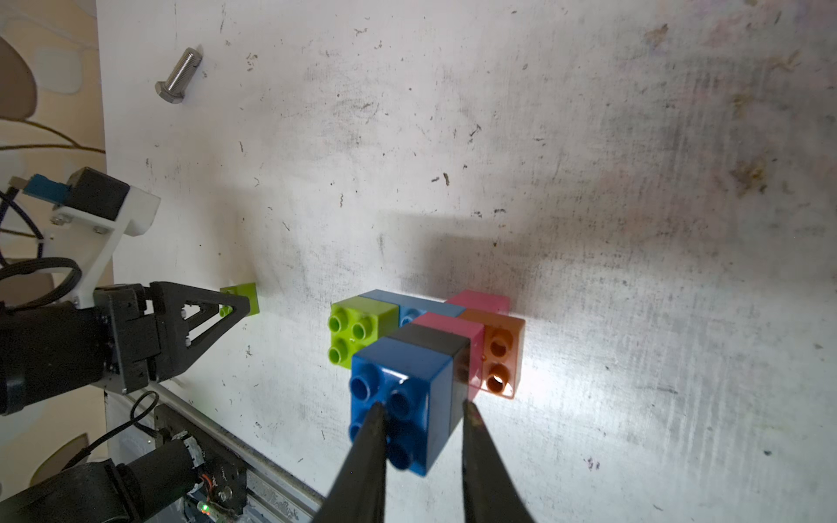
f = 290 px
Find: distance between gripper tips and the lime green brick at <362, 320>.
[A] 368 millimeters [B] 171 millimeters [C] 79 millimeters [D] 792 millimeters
[C] 79 millimeters
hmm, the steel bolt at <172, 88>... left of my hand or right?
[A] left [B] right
[A] left
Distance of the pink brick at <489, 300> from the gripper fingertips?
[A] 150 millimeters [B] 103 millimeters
[B] 103 millimeters
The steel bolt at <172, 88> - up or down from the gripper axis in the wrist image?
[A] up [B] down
[A] up
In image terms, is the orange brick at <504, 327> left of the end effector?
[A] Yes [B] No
[B] No
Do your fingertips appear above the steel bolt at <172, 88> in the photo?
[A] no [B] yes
[A] no
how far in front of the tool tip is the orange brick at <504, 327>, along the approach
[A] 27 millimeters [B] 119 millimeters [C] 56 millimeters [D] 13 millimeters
[C] 56 millimeters
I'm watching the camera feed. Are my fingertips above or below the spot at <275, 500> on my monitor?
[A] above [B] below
[A] above
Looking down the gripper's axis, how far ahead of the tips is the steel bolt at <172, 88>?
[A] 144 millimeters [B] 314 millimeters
[B] 314 millimeters
